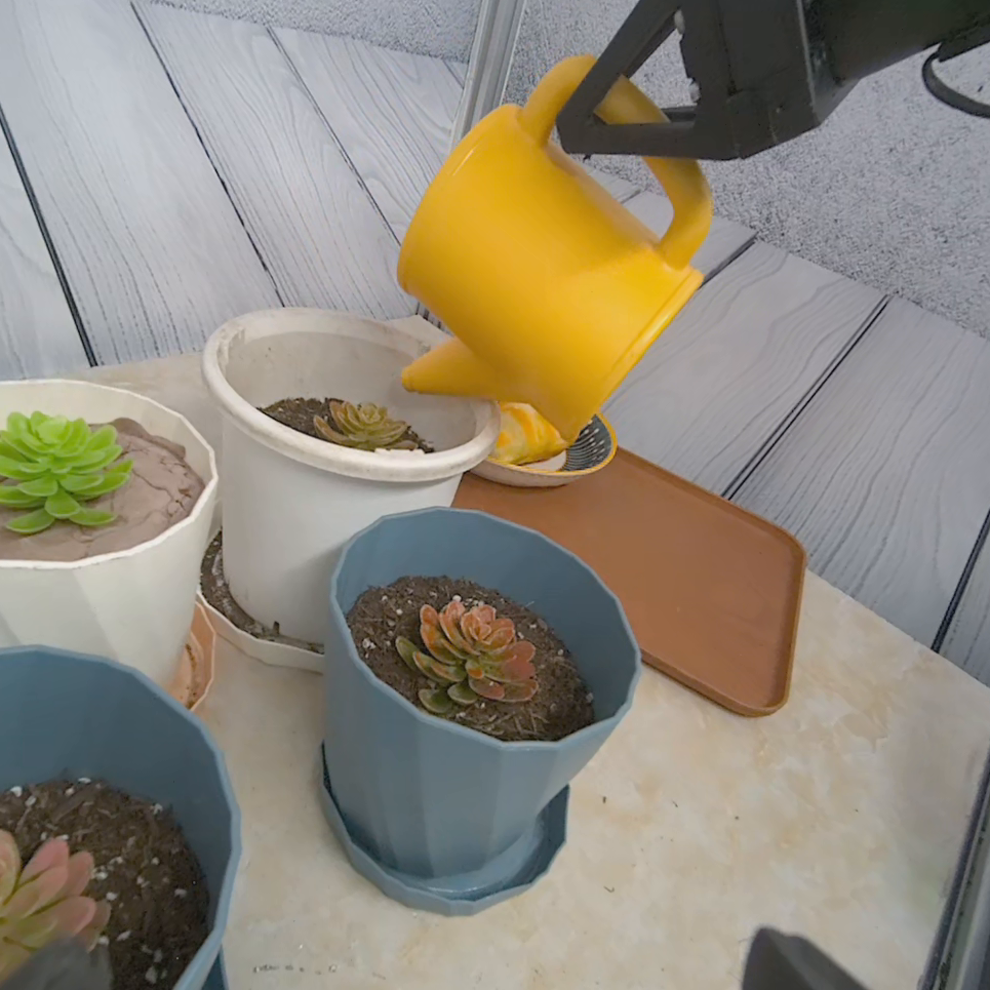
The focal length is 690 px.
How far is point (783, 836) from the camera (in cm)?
41.0
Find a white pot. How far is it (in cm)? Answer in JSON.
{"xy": [313, 510], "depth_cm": 35.3}
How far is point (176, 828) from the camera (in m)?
0.24
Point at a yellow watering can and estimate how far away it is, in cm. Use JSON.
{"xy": [549, 277], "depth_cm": 30.4}
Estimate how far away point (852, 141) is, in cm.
57.7
